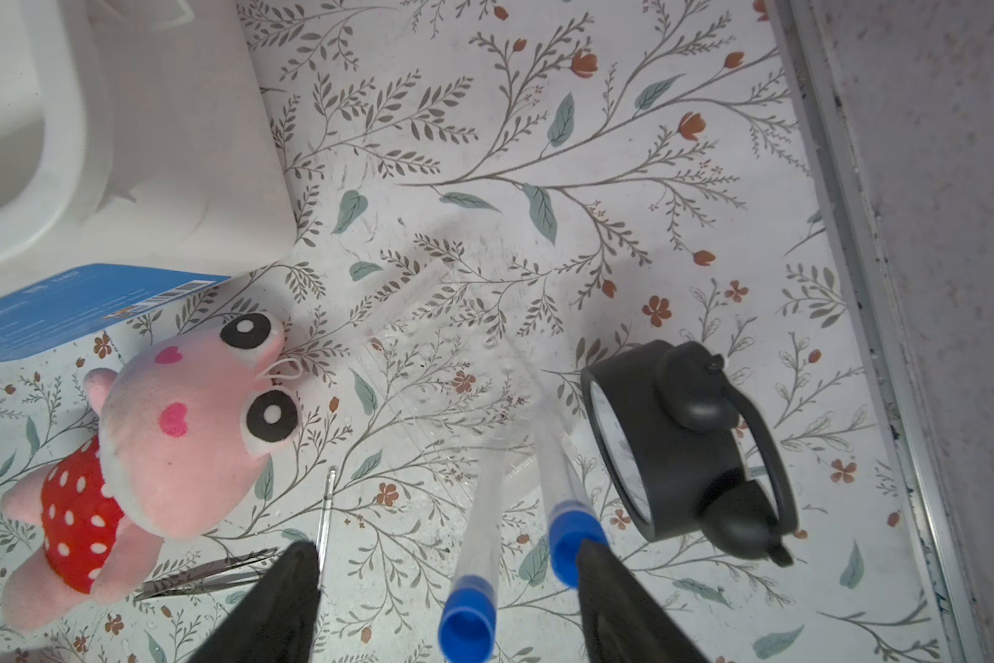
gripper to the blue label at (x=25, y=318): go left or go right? left
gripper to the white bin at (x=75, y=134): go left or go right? left
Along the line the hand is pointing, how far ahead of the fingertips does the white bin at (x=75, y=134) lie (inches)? ~2.5 in
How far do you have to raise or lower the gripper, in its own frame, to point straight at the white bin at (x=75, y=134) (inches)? 3.2 in up
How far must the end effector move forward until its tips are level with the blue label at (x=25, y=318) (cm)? ~14.0 cm
